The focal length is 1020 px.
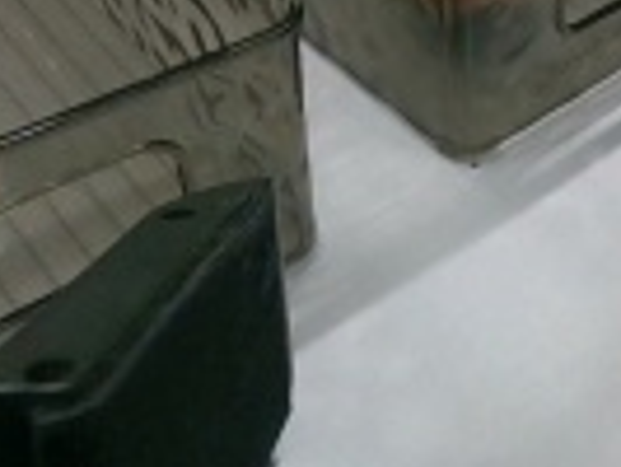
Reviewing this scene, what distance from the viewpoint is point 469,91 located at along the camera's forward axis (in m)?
0.274

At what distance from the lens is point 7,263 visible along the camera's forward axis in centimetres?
28.3

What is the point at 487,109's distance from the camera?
28.1 centimetres

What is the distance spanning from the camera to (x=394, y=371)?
0.251 metres

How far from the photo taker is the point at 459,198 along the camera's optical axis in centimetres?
28.6

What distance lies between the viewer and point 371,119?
30.9cm

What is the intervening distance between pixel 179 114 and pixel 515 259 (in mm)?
101

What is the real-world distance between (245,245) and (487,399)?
0.163 m

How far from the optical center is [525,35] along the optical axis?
0.880ft

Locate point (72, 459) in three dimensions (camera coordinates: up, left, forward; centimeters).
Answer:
(-1.4, 1.4, 7.0)

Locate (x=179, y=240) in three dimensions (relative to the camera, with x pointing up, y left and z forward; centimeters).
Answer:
(0.0, 1.0, 9.0)

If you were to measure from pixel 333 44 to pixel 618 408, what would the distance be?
146mm

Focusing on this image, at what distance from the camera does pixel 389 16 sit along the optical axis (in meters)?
0.283

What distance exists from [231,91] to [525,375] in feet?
0.318

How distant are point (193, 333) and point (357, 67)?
0.240m

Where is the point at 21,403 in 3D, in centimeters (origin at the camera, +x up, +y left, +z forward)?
(-1.0, 1.7, 7.0)

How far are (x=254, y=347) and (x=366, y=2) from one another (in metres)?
0.210

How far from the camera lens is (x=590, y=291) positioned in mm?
261
